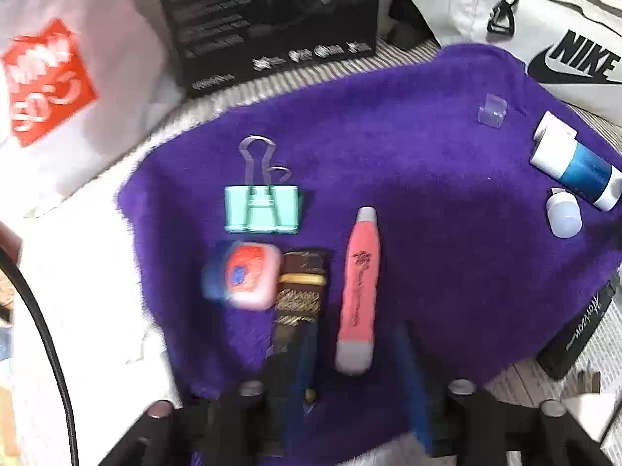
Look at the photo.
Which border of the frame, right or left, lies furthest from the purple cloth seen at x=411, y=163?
left
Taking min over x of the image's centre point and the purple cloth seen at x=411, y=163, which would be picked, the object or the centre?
the centre
